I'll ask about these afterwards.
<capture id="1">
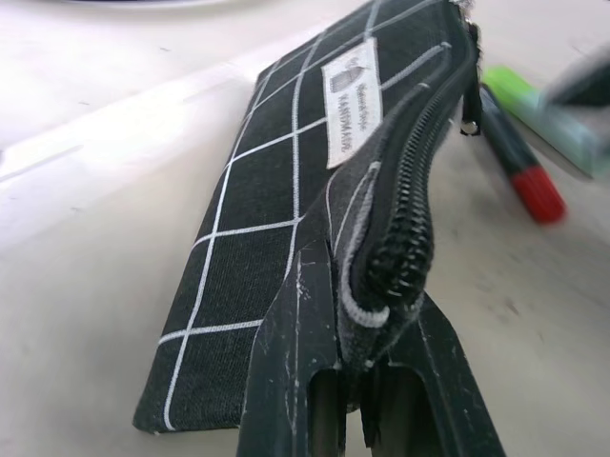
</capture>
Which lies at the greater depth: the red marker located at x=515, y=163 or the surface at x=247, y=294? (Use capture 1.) the red marker located at x=515, y=163
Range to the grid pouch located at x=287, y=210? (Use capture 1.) roughly 131 mm
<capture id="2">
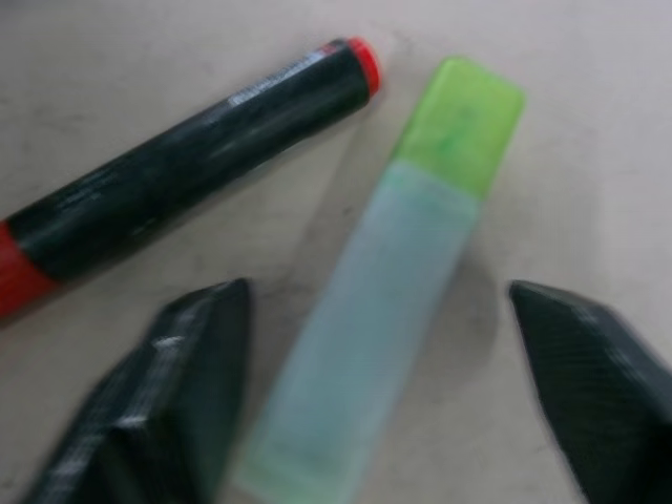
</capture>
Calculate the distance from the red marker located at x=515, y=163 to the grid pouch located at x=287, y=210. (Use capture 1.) roughly 150 mm
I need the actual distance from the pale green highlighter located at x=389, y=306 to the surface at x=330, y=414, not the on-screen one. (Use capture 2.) roughly 25 mm
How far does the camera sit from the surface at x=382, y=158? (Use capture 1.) roughly 70 mm
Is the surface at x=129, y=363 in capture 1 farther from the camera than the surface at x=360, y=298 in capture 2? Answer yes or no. yes
